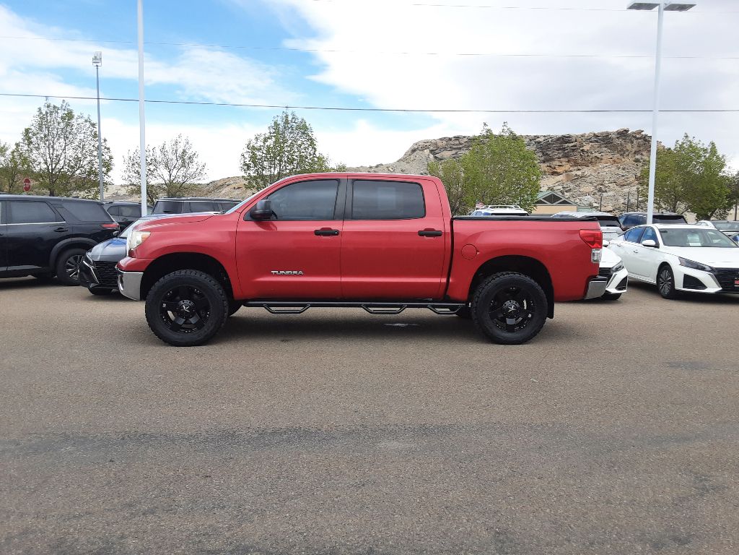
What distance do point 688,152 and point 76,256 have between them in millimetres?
57682

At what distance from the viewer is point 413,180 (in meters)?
7.48

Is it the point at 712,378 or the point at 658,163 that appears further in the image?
the point at 658,163

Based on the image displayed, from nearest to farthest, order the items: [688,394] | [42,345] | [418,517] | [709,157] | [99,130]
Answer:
[418,517], [688,394], [42,345], [99,130], [709,157]

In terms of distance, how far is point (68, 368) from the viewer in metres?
6.08

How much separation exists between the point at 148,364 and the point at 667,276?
9.91 meters

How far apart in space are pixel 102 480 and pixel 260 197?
4243 mm

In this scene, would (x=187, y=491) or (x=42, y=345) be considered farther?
(x=42, y=345)

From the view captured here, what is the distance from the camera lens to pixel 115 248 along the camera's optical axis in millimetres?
10859

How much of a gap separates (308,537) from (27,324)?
6867 millimetres

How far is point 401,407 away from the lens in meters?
4.93

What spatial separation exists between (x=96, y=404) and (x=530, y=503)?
3.41 meters

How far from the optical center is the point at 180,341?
7.02m

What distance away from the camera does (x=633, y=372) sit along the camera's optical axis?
610 cm

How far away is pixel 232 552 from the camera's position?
2850 mm

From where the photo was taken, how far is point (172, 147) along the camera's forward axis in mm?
55312

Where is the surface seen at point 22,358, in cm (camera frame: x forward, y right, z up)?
(645, -356, -83)

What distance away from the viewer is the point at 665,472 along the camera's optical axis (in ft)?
12.3

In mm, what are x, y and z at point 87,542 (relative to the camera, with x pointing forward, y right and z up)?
(2912, -1307, -1226)

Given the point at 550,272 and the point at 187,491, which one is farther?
the point at 550,272

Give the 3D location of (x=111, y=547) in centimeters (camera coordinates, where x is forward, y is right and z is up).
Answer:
(287, -118, -123)

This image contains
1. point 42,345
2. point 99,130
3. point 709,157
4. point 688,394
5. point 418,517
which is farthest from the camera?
point 709,157

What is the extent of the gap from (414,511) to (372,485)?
365mm
